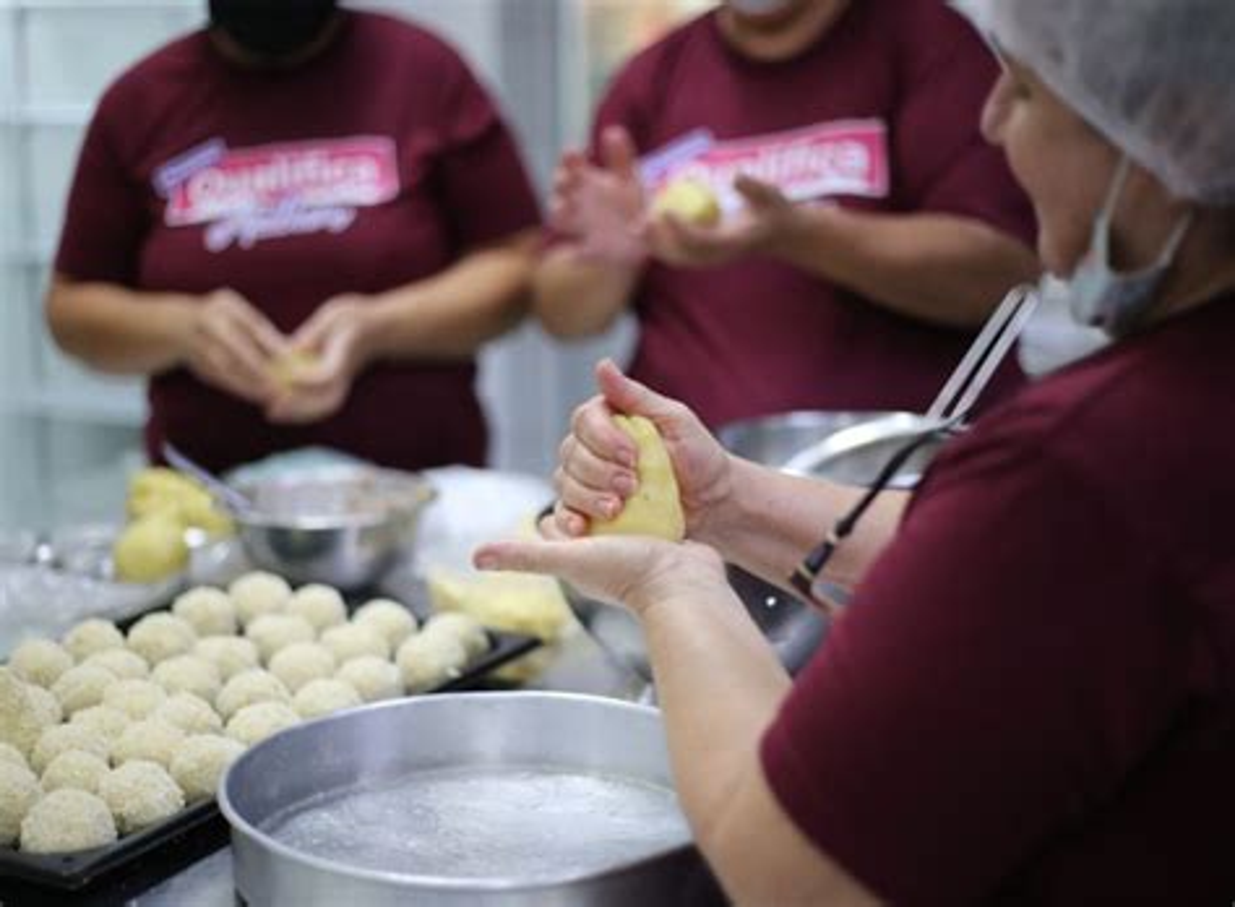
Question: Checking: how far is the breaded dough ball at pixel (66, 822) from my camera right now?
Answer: About 1.64 meters.

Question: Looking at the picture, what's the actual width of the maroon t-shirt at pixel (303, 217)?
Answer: About 0.48 meters.

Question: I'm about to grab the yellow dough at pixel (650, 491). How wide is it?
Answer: About 0.06 meters.

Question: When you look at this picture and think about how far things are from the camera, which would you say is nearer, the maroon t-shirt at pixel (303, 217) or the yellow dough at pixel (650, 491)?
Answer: The yellow dough.

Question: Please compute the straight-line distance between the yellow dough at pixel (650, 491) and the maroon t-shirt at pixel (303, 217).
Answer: About 0.97 meters.

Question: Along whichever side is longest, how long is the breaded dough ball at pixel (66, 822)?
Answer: About 0.06 meters.

